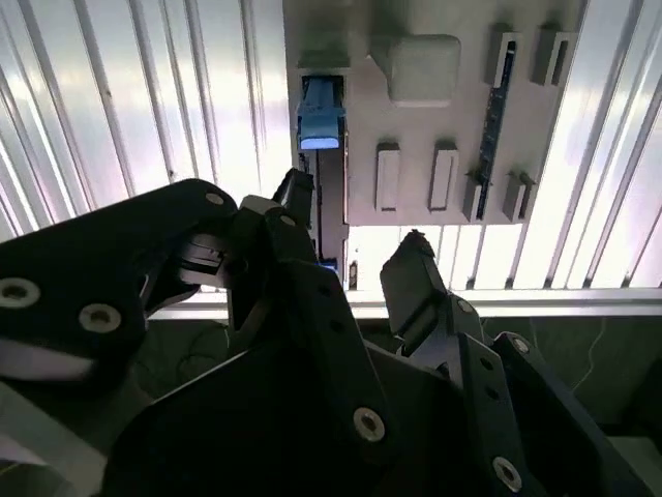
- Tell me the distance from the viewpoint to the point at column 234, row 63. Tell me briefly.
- Approximately 31.3 centimetres.
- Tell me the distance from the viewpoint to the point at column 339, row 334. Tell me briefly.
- Approximately 7.9 centimetres.
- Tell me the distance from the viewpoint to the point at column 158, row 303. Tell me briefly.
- Approximately 9.4 centimetres.
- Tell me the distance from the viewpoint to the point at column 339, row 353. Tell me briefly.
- Approximately 7.4 centimetres.
